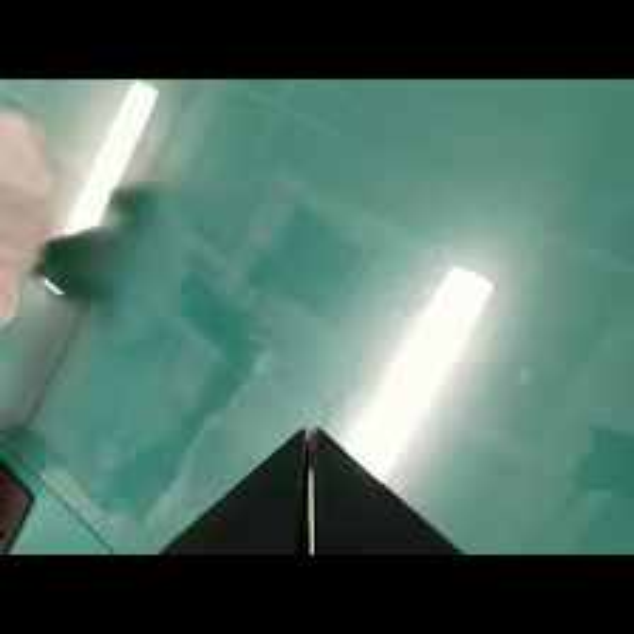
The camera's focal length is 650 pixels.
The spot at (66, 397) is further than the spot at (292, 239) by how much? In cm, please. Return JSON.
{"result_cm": 11.2}
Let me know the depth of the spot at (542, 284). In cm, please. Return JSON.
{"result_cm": 45.6}
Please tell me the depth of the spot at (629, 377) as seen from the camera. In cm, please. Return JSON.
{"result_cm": 42.6}
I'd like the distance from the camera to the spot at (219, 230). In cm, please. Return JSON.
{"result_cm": 59.0}
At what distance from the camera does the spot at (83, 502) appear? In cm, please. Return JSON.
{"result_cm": 64.5}
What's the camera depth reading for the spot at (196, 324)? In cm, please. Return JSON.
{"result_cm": 59.3}
